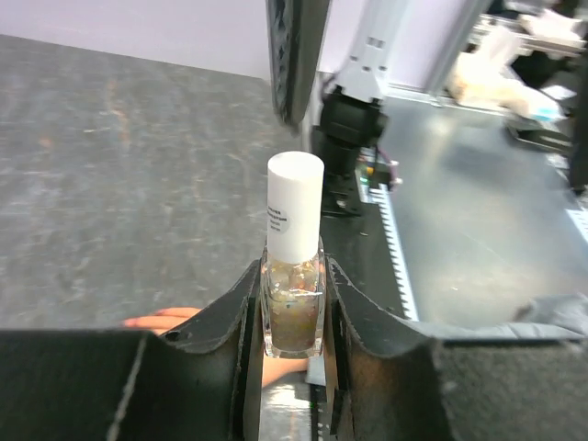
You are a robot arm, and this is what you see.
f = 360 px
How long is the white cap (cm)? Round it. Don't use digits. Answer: three centimetres
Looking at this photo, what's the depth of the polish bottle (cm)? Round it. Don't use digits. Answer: eleven centimetres
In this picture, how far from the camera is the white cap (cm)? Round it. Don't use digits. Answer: ten centimetres
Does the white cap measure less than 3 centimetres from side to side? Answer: yes
